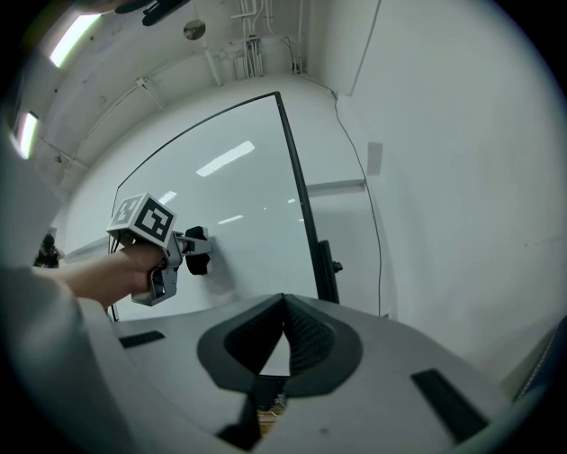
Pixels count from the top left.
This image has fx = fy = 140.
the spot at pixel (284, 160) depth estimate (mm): 327
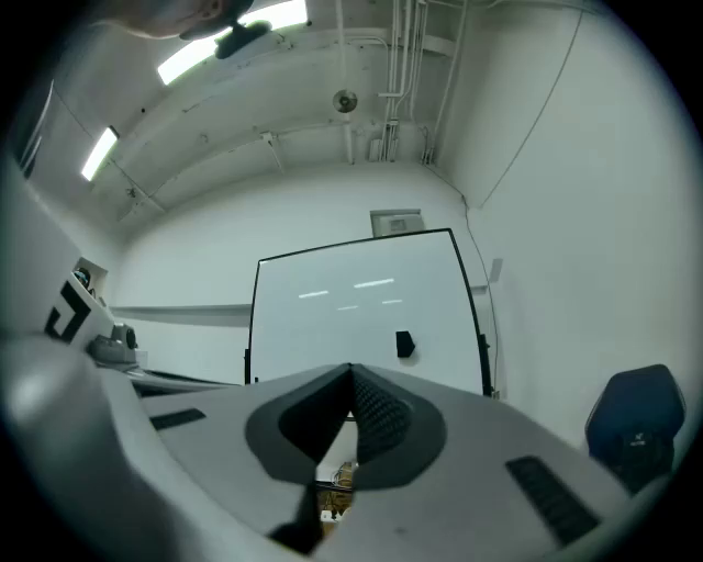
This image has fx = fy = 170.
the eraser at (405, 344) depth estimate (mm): 651
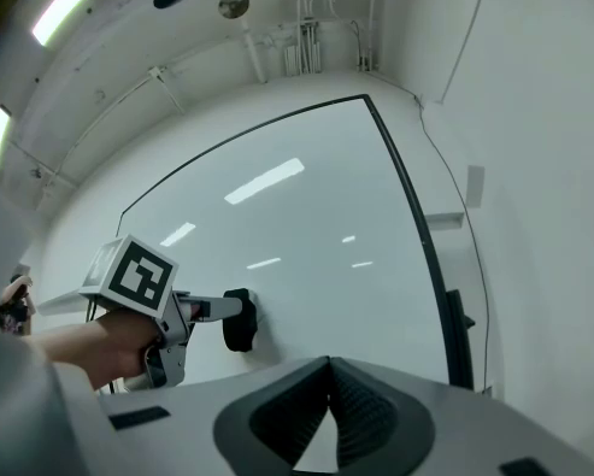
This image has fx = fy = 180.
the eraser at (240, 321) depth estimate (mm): 289
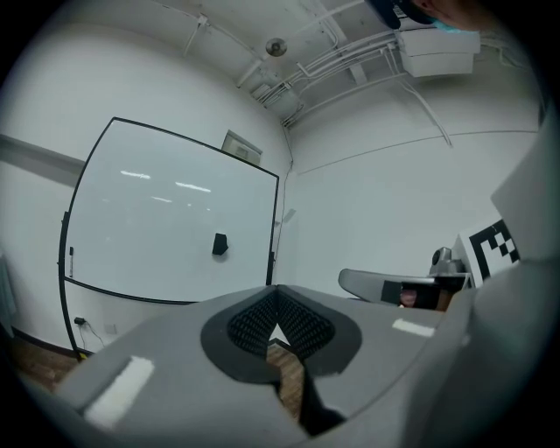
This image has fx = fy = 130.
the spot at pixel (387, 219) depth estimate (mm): 896
